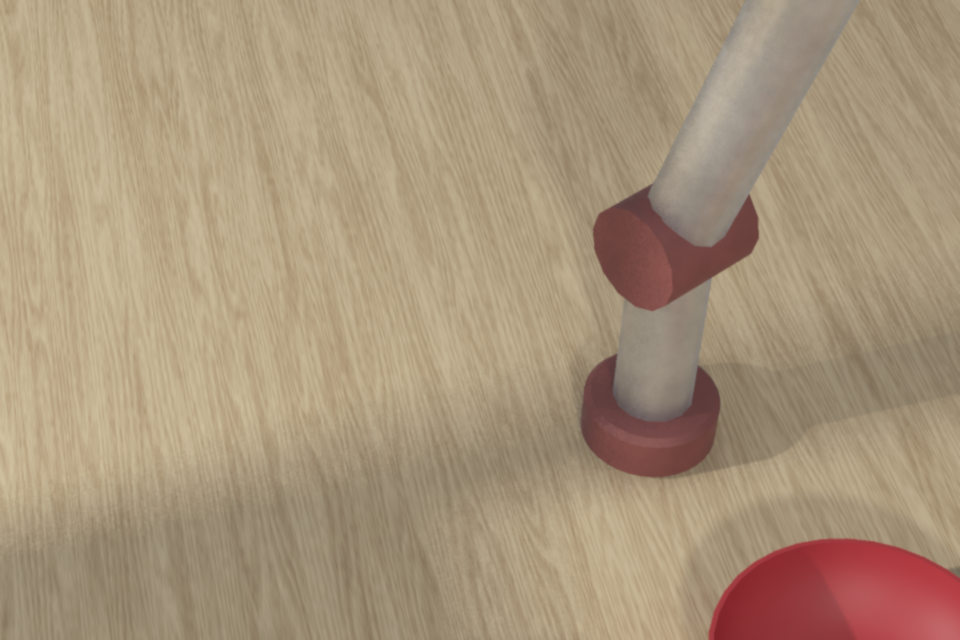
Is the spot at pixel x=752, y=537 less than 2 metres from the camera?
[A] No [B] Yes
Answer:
B
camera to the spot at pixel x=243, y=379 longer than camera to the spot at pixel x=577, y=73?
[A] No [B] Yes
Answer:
A
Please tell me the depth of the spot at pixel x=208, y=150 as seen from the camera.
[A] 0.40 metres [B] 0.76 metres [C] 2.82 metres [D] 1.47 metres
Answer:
D
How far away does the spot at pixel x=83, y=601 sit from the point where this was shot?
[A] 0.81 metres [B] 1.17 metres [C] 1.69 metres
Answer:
B
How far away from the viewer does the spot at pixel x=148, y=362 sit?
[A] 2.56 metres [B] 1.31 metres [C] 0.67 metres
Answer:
B
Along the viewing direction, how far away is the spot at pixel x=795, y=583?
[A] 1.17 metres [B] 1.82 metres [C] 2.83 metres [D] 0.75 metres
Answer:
A
